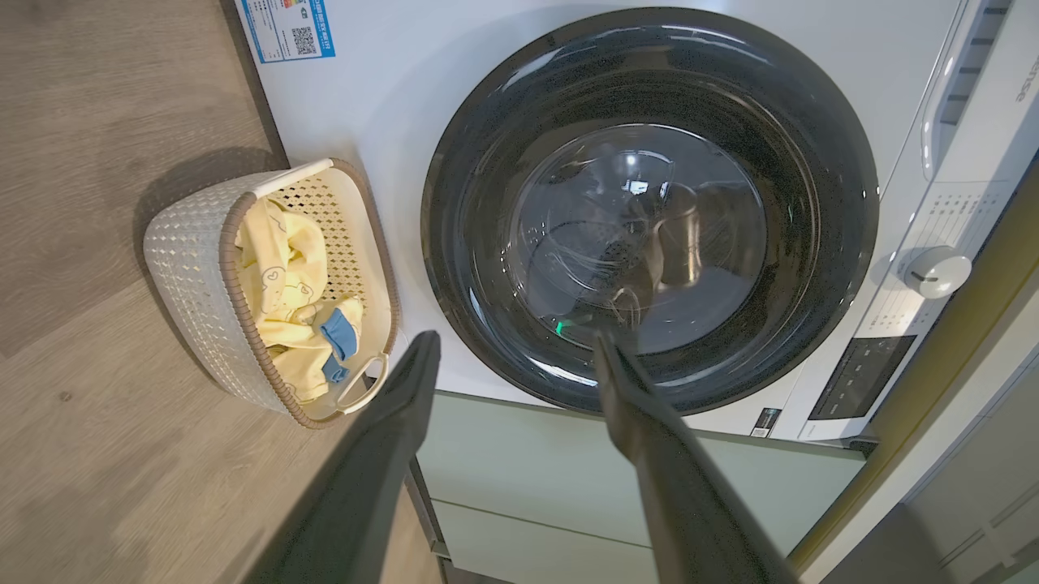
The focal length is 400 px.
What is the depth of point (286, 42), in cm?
44.6
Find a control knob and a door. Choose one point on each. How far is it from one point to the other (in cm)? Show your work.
Control knob: at (938, 271), depth ≈ 39.3 cm
Door: at (650, 211), depth ≈ 46.7 cm
Gap across the image ≈ 29.0 cm
Depth gap = 46.7 - 39.3 = 7.4 cm
Straight-line distance = √(gap across the image² + depth gap²) = √(29.0² + 7.4²) = 29.9 cm
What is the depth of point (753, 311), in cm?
46.7
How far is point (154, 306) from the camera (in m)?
0.407
